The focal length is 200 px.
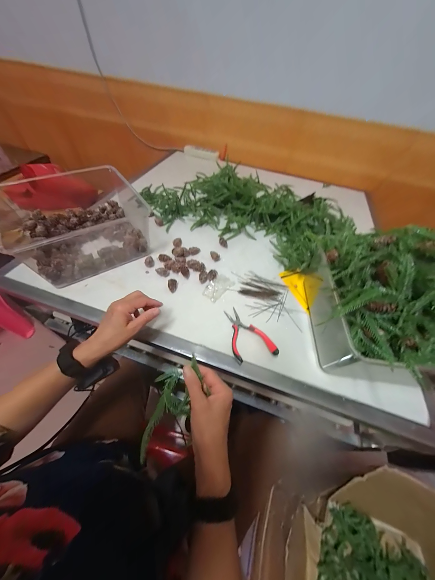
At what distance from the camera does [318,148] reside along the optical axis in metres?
0.961

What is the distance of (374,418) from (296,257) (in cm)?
37.1

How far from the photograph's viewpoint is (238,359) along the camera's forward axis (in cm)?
41.4

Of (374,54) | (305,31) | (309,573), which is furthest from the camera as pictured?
(374,54)

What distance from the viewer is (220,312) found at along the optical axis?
0.490 meters

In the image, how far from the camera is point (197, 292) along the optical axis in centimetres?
52.9

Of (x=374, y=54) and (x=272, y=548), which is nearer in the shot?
(x=272, y=548)

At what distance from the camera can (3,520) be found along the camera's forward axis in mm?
186

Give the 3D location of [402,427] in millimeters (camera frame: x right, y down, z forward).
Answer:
(340, 252, 363)

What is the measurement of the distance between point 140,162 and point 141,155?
8.0 centimetres

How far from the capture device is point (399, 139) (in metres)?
0.814

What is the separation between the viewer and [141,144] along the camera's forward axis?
1.273m

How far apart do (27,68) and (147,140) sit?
60.1 cm

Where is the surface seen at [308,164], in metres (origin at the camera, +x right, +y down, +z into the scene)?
(0.483, -0.668, 1.043)

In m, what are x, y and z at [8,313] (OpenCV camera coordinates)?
(-1.076, 0.121, 1.031)

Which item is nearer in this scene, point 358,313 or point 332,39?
point 358,313

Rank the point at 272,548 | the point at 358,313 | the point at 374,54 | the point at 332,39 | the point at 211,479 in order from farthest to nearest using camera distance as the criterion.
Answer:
the point at 374,54
the point at 332,39
the point at 272,548
the point at 358,313
the point at 211,479

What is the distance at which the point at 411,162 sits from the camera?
847 millimetres

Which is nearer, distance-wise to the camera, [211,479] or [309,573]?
[211,479]

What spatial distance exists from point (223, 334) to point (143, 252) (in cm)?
33.5

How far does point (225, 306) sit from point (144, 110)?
3.862ft

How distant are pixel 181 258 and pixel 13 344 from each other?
1235mm

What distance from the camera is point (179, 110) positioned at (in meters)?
0.977
